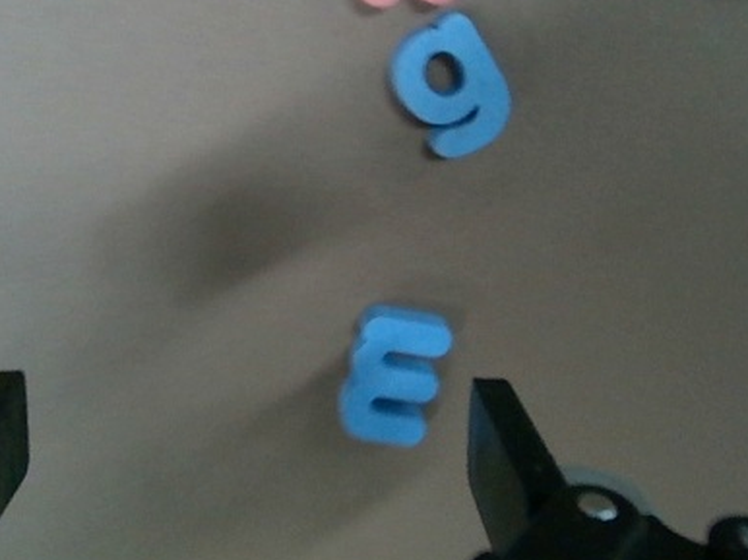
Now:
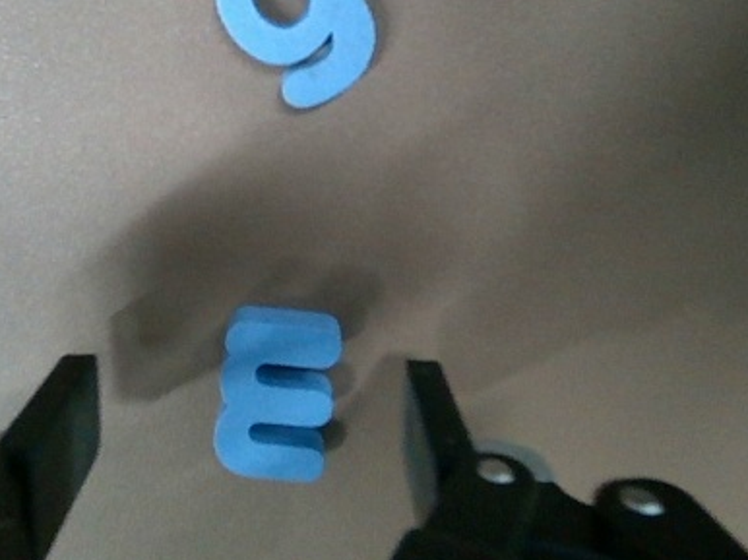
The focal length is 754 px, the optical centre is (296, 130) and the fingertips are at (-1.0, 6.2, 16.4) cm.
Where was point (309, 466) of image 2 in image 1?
[413, 432]
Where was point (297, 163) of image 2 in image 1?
[432, 198]
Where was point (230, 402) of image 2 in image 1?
[360, 380]
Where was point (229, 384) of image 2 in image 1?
[361, 365]
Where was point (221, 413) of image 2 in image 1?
[351, 388]
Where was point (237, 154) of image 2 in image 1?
[388, 186]
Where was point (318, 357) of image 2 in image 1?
[431, 349]
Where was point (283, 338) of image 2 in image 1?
[407, 332]
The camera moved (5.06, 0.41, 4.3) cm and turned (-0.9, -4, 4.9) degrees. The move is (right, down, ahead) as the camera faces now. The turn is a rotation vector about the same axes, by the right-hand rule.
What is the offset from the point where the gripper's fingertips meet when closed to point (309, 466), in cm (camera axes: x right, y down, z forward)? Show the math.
Same point in image 1: (413, 432)
Lens distortion: small
Corrected for the turn = (413, 432) rotated by (0.9, 4, -4.9) degrees = (492, 409)
Shift in x = 492 - 309 = 183 px
Pixels from centre = 492 - 296 = 196 px
Depth = (focal length * move right - pixels from centre * move ahead) / shift = (754 * 5.06 - 196 * 4.3) / 183 = (3815.24 - 842.8) / 183 = 2972.44 / 183 = 16.2 cm
Right of the camera = (x - centre x) * depth / focal length = (309 - 296) * 16.2 / 754 = 0.3 cm
Down from the camera = (y - centre y) * depth / focal length = (466 - 130) * 16.2 / 754 = 7.2 cm
Offset = (right, down, depth) - fingertips = (0.3, 7.2, 16.2) - (-1.0, 6.2, 16.4) = (1.3, 1.0, -0.2) cm
Would the fingertips close on that exact spot? maybe
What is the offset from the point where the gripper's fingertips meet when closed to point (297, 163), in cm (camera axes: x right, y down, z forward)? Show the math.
Same point in image 1: (432, 198)
Lens distortion: small
Corrected for the turn = (432, 198) rotated by (0.9, 4, -4.9) degrees = (492, 173)
Shift in x = 492 - 297 = 195 px
Pixels from centre = 492 - 296 = 196 px
Depth = (focal length * move right - pixels from centre * move ahead) / shift = (754 * 5.06 - 196 * 4.3) / 195 = (3815.24 - 842.8) / 195 = 2972.44 / 195 = 15.2 cm
Right of the camera = (x - centre x) * depth / focal length = (297 - 296) * 15.2 / 754 = 0.0 cm
Down from the camera = (y - centre y) * depth / focal length = (163 - 130) * 15.2 / 754 = 0.7 cm
Offset = (right, down, depth) - fingertips = (0.0, 0.7, 15.2) - (-1.0, 6.2, 16.4) = (1.0, -5.5, -1.2) cm
Would the fingertips close on that exact spot? no
